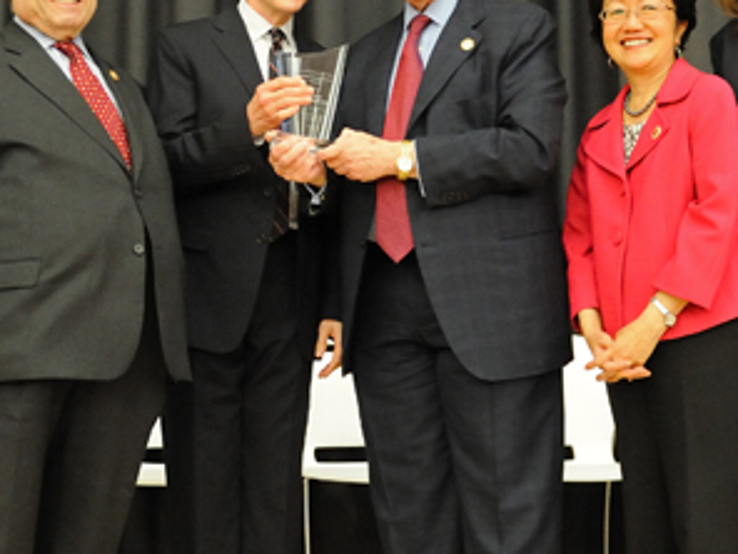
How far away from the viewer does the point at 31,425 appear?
238 centimetres

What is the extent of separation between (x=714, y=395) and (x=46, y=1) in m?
1.51

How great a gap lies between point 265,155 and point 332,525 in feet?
6.12

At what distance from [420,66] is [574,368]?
1.75 metres

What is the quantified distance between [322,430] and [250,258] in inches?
57.4

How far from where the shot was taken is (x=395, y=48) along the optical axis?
9.16ft

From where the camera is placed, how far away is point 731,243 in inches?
93.7

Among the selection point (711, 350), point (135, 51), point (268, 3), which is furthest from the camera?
point (135, 51)

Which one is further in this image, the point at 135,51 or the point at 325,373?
the point at 135,51

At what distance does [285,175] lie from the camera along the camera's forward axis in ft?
8.31

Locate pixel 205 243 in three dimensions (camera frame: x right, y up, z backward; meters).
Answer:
(-0.36, 0.07, -2.75)

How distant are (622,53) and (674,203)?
33cm

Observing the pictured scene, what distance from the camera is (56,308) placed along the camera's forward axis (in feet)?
7.74

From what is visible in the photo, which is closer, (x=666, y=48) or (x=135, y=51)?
(x=666, y=48)

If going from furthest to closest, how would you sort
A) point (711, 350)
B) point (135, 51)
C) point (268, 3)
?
point (135, 51)
point (268, 3)
point (711, 350)

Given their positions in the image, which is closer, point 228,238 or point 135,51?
point 228,238

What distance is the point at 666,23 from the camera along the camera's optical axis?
8.25 feet

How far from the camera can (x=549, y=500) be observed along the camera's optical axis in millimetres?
2567

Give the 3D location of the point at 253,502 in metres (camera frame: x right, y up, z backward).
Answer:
(-0.26, -0.50, -2.78)

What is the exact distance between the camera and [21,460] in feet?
7.81

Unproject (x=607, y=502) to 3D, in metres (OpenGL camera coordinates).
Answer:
(0.78, -0.75, -4.23)

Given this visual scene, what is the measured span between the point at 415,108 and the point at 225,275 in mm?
536

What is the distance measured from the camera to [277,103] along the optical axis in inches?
95.5
